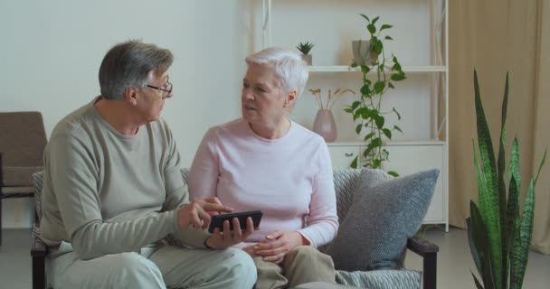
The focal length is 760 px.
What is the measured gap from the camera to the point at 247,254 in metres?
2.14

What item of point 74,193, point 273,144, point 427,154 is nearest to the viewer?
point 74,193

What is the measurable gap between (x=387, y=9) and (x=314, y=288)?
13.0 ft

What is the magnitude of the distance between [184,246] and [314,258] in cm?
41

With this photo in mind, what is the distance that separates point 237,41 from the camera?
541cm

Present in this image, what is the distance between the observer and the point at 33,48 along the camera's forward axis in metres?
5.39

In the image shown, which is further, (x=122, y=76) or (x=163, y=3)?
(x=163, y=3)

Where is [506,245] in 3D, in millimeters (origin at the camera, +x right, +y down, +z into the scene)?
(672, 293, 2221)

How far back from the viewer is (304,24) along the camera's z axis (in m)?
5.40

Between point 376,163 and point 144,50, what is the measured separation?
3.02 m

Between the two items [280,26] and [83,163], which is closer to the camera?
[83,163]

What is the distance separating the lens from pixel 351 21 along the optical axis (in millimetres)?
5430

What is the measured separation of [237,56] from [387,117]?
3.83 ft

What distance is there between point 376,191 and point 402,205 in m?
0.11

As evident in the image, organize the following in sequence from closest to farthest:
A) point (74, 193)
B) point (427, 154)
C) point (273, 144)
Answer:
point (74, 193) → point (273, 144) → point (427, 154)

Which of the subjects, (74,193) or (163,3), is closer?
(74,193)

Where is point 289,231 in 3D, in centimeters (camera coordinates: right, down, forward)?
(4, 27, 234)

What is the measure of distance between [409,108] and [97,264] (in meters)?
3.88

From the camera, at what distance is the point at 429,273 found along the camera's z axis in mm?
2197

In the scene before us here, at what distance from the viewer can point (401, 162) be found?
5.09 m

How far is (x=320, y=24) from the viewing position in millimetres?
5410

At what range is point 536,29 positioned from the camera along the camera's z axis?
4480 millimetres

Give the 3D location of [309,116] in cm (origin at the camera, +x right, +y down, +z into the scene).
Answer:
(25, -20, 546)
